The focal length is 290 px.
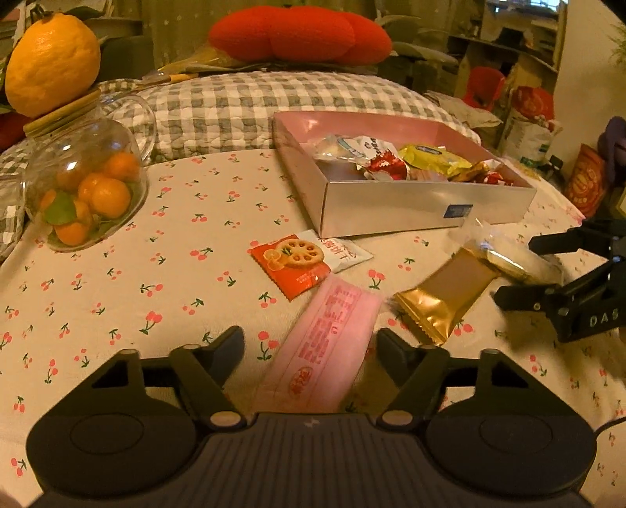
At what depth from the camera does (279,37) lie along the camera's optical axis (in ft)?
1.18

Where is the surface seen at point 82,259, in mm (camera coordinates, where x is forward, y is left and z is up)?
(195, 197, 5)

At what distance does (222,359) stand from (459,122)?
505 millimetres

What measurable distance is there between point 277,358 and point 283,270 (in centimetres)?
7.1

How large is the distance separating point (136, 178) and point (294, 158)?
156 millimetres

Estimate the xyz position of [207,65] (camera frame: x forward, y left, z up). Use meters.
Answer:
(0.405, 0.183, 0.357)

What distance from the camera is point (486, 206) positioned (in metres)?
0.23

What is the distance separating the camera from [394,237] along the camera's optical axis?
0.743ft

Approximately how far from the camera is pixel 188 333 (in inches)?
6.28

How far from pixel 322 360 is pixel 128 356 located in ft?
0.27

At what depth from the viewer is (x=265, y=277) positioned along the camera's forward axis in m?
0.19

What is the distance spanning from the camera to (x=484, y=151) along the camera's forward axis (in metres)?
0.31

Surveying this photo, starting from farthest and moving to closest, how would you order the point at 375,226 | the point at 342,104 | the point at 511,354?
the point at 342,104 > the point at 375,226 > the point at 511,354

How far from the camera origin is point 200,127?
0.30 metres

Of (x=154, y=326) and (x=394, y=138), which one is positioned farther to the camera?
(x=394, y=138)

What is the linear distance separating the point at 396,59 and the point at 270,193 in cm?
191.1

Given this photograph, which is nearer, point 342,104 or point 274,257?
point 274,257

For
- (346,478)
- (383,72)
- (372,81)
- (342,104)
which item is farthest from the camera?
(383,72)

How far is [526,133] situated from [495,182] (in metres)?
1.51

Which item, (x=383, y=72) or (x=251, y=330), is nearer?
(x=251, y=330)

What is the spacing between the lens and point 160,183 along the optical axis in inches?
10.86

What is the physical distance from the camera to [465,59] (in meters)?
1.55

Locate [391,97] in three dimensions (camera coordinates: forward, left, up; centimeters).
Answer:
(37.1, -12.0, 25.1)
